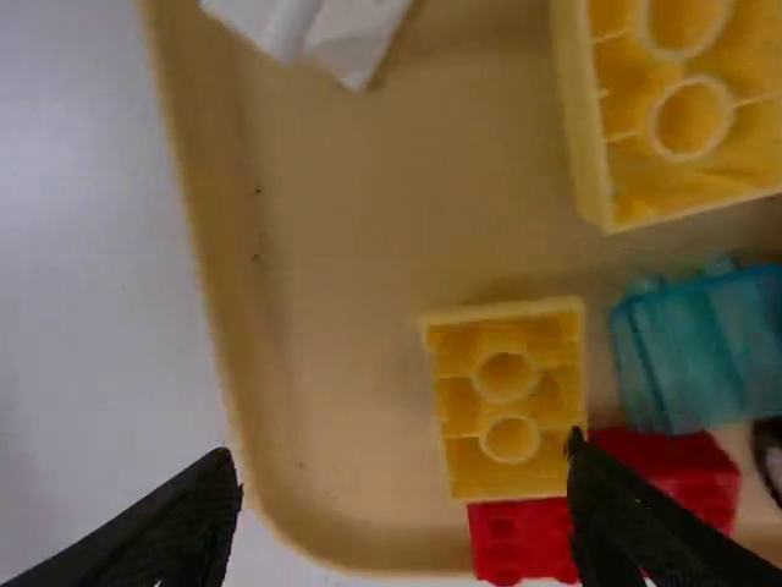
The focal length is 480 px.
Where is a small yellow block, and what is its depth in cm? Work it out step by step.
Pixel: (512, 405)
Endpoints: (435, 409), (584, 395)
Size in the image = √((584 - 435)² + (409 - 395)²) = 150 px
Real size ≈ 3.2 cm
Distance = focal length · real size / size in the image = 480 · 3.2 / 150 = 10.2 cm
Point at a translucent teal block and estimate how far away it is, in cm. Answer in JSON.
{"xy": [697, 349], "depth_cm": 10.5}
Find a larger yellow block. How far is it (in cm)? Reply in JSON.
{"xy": [684, 116], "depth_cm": 8.1}
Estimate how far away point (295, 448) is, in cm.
13.7
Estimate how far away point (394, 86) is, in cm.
10.2
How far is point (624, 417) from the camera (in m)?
0.126
